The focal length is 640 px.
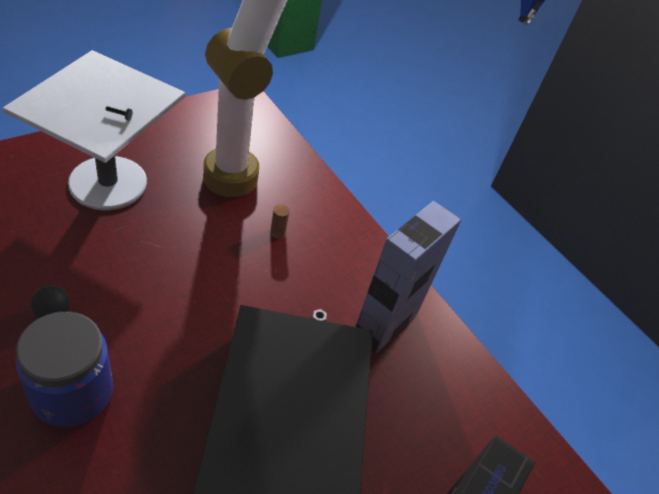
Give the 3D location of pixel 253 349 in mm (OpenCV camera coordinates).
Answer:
(-81, 110, 681)

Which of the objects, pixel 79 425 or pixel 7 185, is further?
pixel 7 185

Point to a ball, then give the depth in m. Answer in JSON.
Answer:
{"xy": [49, 301], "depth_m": 0.704}

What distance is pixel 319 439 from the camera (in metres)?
0.627

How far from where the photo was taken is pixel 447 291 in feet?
6.095

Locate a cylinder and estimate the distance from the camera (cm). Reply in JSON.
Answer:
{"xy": [279, 221], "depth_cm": 85.1}

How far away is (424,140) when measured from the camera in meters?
2.308

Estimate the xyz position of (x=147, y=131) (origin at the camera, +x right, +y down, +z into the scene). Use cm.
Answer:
(-28.1, -17.8, 97.7)

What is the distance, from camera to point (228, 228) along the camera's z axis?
2.867 ft

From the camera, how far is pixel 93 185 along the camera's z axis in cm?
87.3

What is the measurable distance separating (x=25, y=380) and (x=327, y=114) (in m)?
1.845

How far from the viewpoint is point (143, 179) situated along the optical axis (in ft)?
2.942

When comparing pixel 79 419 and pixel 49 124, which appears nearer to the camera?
pixel 79 419

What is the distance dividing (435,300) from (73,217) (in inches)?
19.52

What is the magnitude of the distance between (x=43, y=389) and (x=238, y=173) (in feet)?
1.347

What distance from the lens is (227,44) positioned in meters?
0.768

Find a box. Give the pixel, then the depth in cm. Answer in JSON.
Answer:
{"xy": [406, 272], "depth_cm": 66.9}

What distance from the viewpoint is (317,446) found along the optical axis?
24.50 inches

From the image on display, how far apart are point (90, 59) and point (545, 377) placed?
1.386 meters

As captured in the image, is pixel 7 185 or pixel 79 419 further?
pixel 7 185

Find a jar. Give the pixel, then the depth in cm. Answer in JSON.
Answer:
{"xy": [65, 369], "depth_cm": 59.4}
